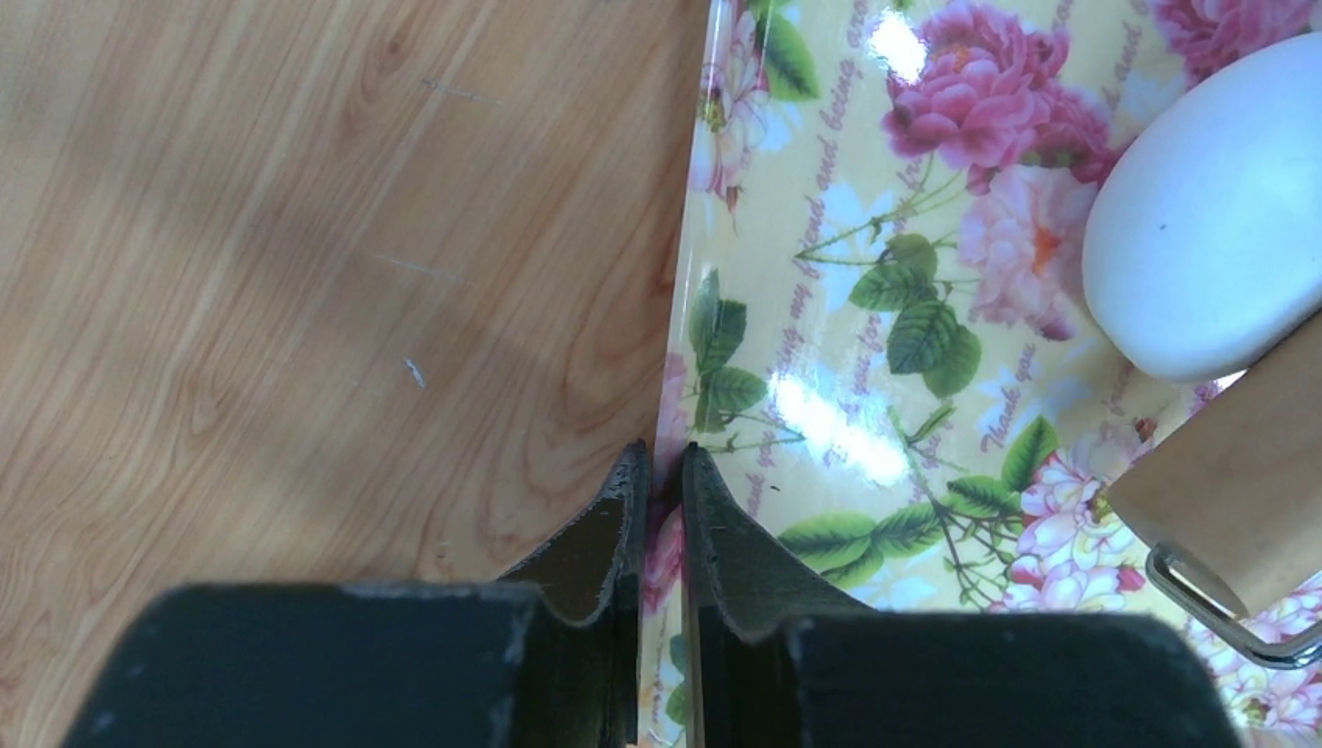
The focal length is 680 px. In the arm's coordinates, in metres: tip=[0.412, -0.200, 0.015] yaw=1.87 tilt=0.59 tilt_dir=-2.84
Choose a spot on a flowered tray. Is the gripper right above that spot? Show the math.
Flowered tray: pixel (915, 404)
Spot straight below the gripper: (666, 455)
Offset right in the image: about 0.054 m
Offset up in the image: about 0.014 m
Image right, in the arm's axes = (cos(yaw), sin(yaw)) = (cos(1.87), sin(1.87)) = (-0.295, 0.956)
Image up, in the arm's axes = (-sin(yaw), cos(yaw)) = (-0.956, -0.295)
Move = offset right * image right + offset up * image up = 0.054 * (-0.295, 0.956) + 0.014 * (-0.956, -0.295) = (-0.029, 0.047) m
Goal = tip + move = (0.412, -0.200) + (-0.029, 0.047) = (0.383, -0.153) m
Length of the move = sqrt((-0.029)^2 + 0.047^2) = 0.055 m
Lined up (within 0.02 m)? 0.055 >= 0.02, so no
